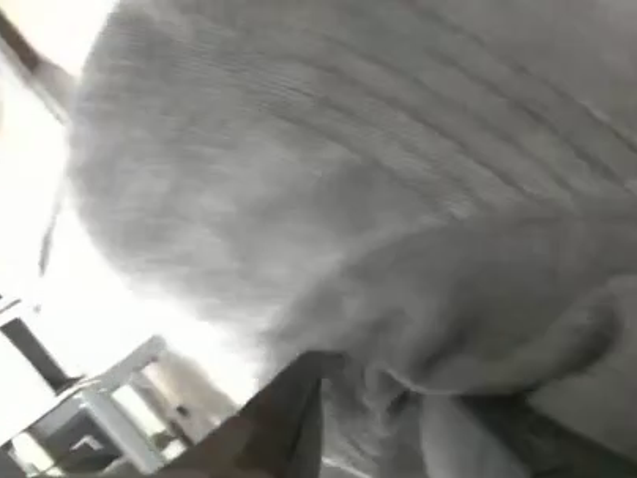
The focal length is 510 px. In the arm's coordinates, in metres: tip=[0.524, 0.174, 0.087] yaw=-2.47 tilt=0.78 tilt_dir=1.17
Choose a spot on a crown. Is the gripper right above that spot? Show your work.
Crown: pixel (417, 174)
Going straight down, the gripper lands at: (373, 377)
Error right in the image ≈ 0.001 m
Error up in the image ≈ 0.044 m
Image right, in the arm's axes = (cos(yaw), sin(yaw)) = (cos(-2.47), sin(-2.47)) = (-0.783, -0.622)
Image up, in the arm's axes = (-sin(yaw), cos(yaw)) = (0.622, -0.783)
Move = error right × image right + error up × image up = 0.001 × (-0.783, -0.622) + 0.044 × (0.622, -0.783) = (0.027, -0.035) m
Goal = tip + move = (0.524, 0.174) + (0.027, -0.035) = (0.551, 0.139) m
Length of the move = √(0.027² + (-0.035)²) = 0.044 m
Lined up (within 0.02 m)? 0.044 ≥ 0.02, so no
